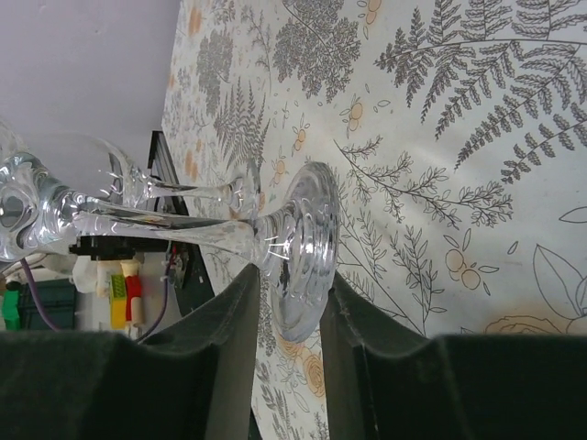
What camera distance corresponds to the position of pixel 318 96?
0.809ft

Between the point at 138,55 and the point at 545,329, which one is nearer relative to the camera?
the point at 545,329

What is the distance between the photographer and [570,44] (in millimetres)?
119

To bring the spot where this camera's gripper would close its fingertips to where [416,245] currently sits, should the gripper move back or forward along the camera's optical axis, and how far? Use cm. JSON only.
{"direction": "forward", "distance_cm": 2.2}

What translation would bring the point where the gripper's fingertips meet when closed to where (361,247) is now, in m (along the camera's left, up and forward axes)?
(-0.040, 0.005, 0.056)

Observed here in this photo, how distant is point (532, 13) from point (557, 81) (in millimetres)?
29

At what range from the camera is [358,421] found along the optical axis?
0.208 ft

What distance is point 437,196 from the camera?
162 mm

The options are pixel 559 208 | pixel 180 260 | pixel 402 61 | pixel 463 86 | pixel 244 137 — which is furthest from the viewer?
pixel 180 260

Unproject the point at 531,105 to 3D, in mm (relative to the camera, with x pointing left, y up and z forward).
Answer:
(-86, 43, 129)

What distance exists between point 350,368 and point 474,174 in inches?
4.57

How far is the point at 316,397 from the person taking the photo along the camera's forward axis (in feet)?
0.787

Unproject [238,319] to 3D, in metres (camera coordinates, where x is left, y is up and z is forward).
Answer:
(0.013, -0.023, 0.086)

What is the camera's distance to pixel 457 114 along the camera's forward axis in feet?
0.507

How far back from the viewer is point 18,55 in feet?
2.018

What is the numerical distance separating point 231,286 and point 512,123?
11.9 cm

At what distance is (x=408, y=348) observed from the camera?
66 mm

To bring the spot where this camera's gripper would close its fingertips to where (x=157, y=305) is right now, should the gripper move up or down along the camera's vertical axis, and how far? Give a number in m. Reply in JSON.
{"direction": "down", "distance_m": 0.148}

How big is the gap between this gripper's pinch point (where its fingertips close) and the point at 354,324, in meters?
0.068

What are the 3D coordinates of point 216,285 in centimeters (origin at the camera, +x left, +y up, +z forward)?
(8.9, -7.1, 41.8)

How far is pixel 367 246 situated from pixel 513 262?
0.261 feet

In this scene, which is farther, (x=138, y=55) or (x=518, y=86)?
(x=138, y=55)

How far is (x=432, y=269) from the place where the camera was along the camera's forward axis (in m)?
0.164

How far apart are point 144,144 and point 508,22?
78.5 cm

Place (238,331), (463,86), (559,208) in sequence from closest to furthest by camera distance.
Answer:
(238,331)
(559,208)
(463,86)

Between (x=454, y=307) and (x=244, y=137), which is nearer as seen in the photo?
(x=454, y=307)

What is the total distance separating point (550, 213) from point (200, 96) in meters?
0.469
